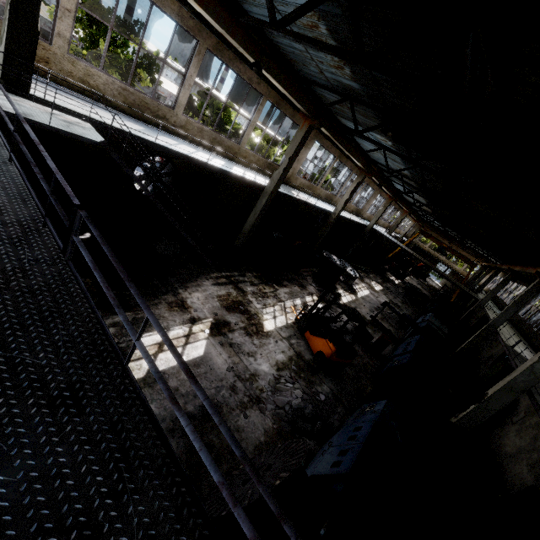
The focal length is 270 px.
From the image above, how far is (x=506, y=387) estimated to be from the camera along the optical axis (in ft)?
28.8

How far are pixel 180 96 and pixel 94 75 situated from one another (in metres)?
3.12

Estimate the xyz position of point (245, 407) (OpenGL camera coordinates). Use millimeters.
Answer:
(-682, -3759, -7402)

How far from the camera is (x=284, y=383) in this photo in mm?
8688

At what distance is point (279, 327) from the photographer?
11.5m

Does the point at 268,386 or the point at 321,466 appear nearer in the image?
the point at 321,466

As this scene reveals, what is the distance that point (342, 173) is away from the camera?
7169 centimetres

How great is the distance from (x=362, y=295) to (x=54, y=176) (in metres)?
21.5

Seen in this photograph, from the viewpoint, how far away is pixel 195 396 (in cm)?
687

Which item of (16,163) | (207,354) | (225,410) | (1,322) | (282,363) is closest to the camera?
(1,322)

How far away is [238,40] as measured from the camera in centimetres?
810

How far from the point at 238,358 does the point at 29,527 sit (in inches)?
303

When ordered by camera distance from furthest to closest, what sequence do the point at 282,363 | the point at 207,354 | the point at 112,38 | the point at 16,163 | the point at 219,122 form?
1. the point at 219,122
2. the point at 112,38
3. the point at 282,363
4. the point at 207,354
5. the point at 16,163

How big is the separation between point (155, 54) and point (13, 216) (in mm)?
27033

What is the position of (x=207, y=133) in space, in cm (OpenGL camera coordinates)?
(-295, 647, -1283)

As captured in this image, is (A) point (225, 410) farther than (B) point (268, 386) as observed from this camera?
No

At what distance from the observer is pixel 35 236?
9.14 ft

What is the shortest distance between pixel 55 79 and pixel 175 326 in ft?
27.6

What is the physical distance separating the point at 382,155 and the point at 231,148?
13.5m

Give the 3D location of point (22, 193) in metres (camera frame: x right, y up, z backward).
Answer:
(-2.96, 0.91, -3.23)

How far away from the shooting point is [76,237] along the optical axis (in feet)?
8.10

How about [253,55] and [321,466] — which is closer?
[321,466]

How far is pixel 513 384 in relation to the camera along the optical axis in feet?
28.5
